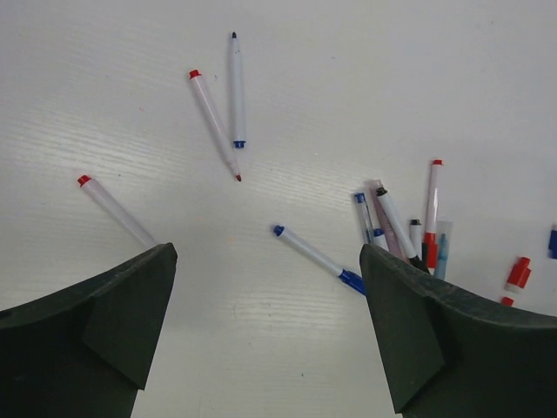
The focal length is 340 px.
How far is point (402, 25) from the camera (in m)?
0.310
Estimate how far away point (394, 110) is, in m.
0.313
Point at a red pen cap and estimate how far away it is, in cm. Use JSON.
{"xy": [519, 274], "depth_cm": 36.6}
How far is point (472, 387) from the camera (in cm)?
6.7
